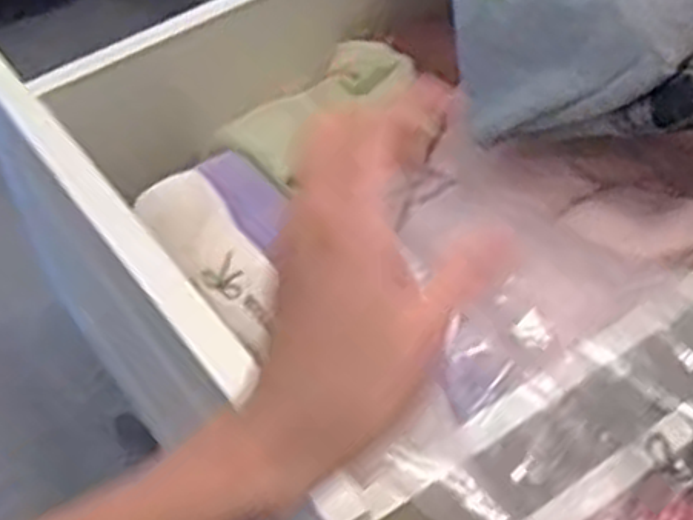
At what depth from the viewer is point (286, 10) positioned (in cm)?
88.9

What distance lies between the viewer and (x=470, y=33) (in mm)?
714

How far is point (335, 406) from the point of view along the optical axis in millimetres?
339

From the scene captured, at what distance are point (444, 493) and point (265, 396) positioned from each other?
0.799 feet

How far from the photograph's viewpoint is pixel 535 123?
0.685 meters

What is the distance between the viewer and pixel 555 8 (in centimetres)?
65.7

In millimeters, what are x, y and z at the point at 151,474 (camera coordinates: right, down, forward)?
(-62, 68, 352)

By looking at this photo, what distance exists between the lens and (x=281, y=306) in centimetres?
34.6

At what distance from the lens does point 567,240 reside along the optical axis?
2.137ft

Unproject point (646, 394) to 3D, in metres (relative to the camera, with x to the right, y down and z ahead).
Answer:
(0.165, 0.074, 0.593)

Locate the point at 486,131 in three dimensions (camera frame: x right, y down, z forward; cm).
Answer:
(9.4, -8.6, 71.7)

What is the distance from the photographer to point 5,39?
1.433 meters

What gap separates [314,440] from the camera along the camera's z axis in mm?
340
